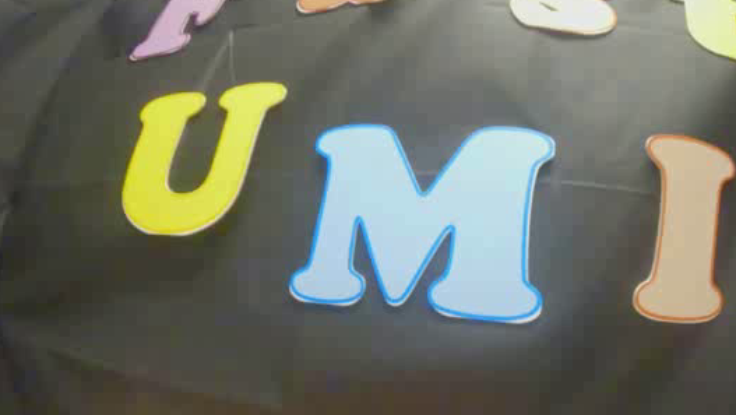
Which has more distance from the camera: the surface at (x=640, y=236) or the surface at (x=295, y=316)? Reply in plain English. That's the surface at (x=295, y=316).
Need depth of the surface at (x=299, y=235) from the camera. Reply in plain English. I'd say 26.0 inches.
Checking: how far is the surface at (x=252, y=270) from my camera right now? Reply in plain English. The depth is 26.0 inches.
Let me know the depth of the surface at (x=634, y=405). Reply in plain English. Maybe 17.7 inches.
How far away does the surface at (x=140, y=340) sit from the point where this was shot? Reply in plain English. Somewhere near 26.1 inches.
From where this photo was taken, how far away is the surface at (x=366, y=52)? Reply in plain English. It's roughly 30.4 inches from the lens.
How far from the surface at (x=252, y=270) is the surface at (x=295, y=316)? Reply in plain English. About 4.3 inches.
